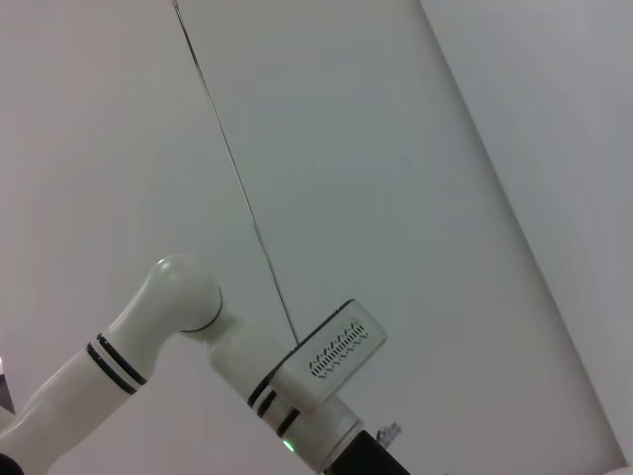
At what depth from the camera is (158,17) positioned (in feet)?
2.942

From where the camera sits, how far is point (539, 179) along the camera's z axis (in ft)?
2.514

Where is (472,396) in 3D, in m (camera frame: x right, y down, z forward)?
(0.207, 0.218, 0.836)

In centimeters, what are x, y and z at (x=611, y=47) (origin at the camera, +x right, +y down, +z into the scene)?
(29.5, -19.6, 61.8)

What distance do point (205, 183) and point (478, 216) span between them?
39.9 centimetres

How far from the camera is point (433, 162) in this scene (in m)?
0.863

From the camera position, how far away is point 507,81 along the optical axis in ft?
2.504

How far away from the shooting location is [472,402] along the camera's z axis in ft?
2.740

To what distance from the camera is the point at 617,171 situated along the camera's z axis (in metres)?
0.655

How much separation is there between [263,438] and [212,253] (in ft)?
0.894

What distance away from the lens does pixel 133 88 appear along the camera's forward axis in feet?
2.936

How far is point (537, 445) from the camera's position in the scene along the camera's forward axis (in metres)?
0.828

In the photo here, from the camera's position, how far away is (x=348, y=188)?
868mm

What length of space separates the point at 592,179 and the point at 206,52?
56.3cm

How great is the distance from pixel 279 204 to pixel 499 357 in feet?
1.246

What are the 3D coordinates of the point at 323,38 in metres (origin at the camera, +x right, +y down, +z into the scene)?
(0.001, -0.295, 0.882)

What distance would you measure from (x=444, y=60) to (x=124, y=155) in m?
0.492

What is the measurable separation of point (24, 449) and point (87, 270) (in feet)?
1.355
